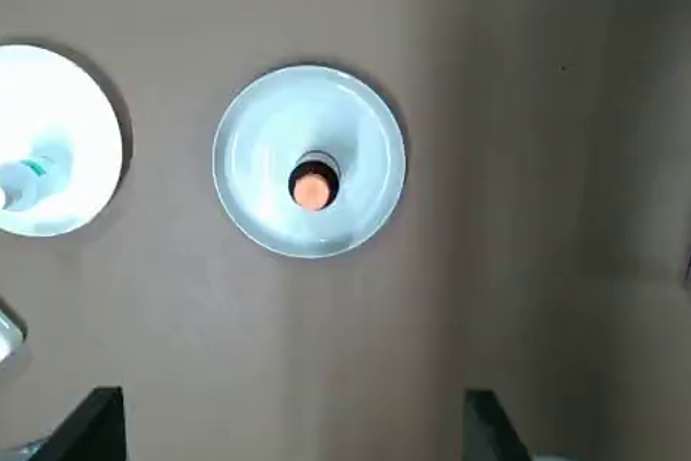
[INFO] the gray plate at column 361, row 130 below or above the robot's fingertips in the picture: Above.
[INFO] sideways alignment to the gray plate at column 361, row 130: 3.4 cm right.
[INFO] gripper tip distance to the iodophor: 32.2 cm.
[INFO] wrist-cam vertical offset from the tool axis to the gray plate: 7.8 cm up.
